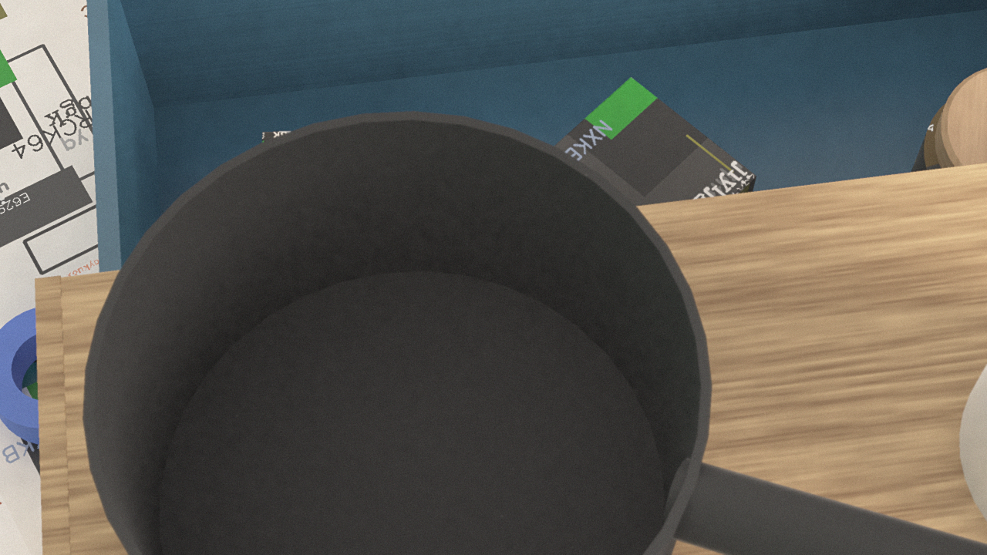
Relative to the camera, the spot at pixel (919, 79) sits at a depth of 84 cm.
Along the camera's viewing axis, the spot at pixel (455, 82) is 84 cm out.
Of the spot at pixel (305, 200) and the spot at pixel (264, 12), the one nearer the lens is the spot at pixel (305, 200).
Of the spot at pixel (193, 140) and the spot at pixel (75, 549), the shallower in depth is the spot at pixel (75, 549).
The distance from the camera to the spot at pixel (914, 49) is 85 cm.
